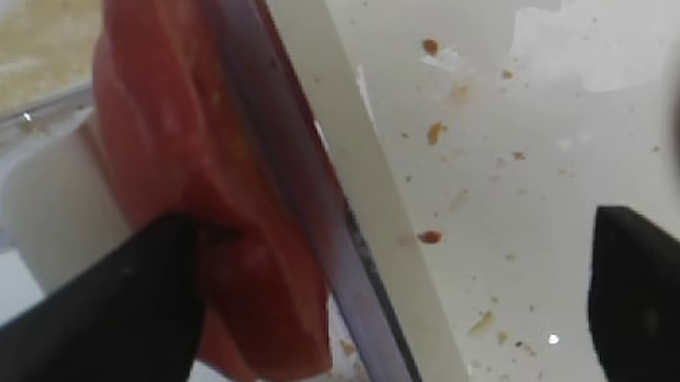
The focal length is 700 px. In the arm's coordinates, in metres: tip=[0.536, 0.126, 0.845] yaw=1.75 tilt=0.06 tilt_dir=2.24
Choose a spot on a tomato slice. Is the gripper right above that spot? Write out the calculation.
Tomato slice: at (183, 153)
Where the gripper would land: (382, 126)
Offset right in the image: about -0.036 m
Offset up in the image: about 0.019 m (measured in the arm's xy plane; from this camera angle, the point appears below the landing spot)
Image right, in the arm's axes = (cos(yaw), sin(yaw)) = (cos(1.75), sin(1.75)) = (-0.178, 0.984)
Image up, in the arm's axes = (-sin(yaw), cos(yaw)) = (-0.984, -0.178)
Move = offset right * image right + offset up * image up = -0.036 * (-0.178, 0.984) + 0.019 * (-0.984, -0.178) = (-0.012, -0.039) m
Target = tip + move = (0.536, 0.126) + (-0.012, -0.039) = (0.524, 0.087) m
Distance to move = sqrt((-0.012)^2 + (-0.039)^2) = 0.041 m
Lined up (within 0.02 m)? 0.041 >= 0.02, so no
